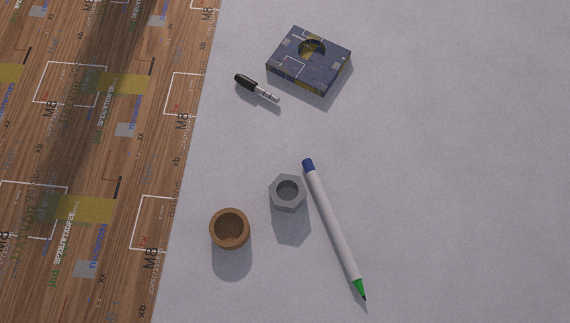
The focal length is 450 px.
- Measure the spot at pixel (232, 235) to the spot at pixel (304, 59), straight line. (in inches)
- 8 inches
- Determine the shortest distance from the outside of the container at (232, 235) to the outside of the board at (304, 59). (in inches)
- 6 inches
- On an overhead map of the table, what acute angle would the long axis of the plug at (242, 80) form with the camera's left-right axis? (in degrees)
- 34°
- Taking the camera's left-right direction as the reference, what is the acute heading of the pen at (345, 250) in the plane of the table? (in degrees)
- 70°
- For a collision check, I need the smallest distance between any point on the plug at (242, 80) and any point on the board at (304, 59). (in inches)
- 1 inch
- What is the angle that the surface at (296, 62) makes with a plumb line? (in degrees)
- 90°
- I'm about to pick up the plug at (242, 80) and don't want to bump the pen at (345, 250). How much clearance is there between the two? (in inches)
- 3 inches
